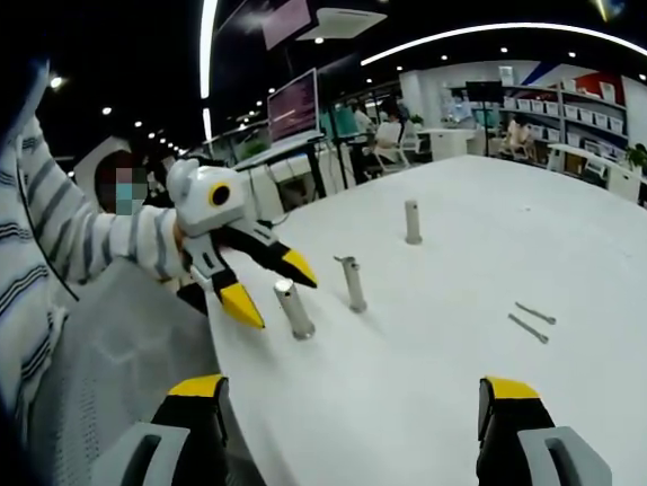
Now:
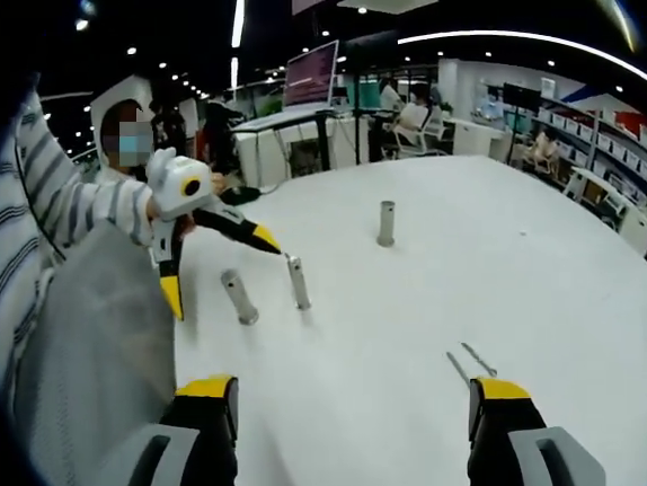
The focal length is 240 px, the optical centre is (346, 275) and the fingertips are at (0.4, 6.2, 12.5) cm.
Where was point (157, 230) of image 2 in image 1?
[191, 247]
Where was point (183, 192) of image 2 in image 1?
[211, 201]
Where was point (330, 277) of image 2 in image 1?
[375, 280]
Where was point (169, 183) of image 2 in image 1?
[194, 192]
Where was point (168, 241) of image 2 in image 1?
[212, 254]
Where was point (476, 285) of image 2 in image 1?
[507, 258]
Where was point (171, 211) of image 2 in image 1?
[200, 223]
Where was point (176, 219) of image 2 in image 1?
[209, 233]
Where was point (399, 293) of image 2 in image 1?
[445, 279]
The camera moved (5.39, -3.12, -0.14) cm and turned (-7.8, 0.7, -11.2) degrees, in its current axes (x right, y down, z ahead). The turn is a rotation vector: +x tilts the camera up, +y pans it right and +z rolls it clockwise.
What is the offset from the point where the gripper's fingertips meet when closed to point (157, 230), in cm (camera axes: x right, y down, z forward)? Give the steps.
In image 1: (191, 247)
Lens distortion: too large to triangulate
Depth ≈ 21.2 cm
Right of the camera ≈ -22.1 cm
Down from the camera ≈ -5.3 cm
From the fingertips = (right, down, depth) - fingertips = (-22.1, -5.3, 21.2) - (0.4, 6.2, 12.5) = (-22.5, -11.5, 8.7) cm
Would the fingertips close on that exact spot? no
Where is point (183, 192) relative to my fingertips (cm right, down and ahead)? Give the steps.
In image 1: (211, 201)
Lens distortion: too large to triangulate
Depth ≈ 20.9 cm
Right of the camera ≈ -18.1 cm
Down from the camera ≈ -9.3 cm
From the fingertips = (right, down, depth) - fingertips = (-18.1, -9.3, 20.9) - (0.4, 6.2, 12.5) = (-18.5, -15.5, 8.4) cm
Would the fingertips close on that exact spot? no
